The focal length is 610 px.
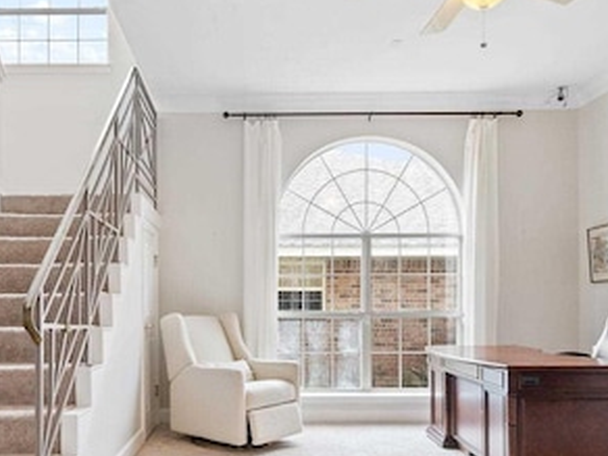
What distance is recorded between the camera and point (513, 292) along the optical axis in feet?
18.7

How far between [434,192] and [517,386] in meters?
2.90

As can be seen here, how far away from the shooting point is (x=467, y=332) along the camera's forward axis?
561 centimetres

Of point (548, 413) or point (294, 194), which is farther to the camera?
point (294, 194)

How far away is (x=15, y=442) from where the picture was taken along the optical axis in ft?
8.79

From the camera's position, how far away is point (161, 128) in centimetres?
561

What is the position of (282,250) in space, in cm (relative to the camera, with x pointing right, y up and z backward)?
(-22, -23, -577)

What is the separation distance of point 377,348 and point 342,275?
2.48ft

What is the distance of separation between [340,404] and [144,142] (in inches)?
112

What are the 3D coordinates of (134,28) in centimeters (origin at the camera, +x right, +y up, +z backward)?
(-118, 134, -429)

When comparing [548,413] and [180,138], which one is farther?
[180,138]

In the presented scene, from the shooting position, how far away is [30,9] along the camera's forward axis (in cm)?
621

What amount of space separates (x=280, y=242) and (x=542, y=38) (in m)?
2.60

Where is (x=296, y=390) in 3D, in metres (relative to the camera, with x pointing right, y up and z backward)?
(-0.07, -1.28, -4.70)

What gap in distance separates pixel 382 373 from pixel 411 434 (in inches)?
32.7

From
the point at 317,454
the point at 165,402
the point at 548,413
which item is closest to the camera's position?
the point at 548,413

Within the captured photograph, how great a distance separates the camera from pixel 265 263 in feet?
17.7

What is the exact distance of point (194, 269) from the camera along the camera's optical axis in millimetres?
5466

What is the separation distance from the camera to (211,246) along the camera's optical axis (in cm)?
551

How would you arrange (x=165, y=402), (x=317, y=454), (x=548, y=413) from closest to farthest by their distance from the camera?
(x=548, y=413) < (x=317, y=454) < (x=165, y=402)

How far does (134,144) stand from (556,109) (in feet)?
12.4

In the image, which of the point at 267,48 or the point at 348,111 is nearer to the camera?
the point at 267,48

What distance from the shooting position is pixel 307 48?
184 inches
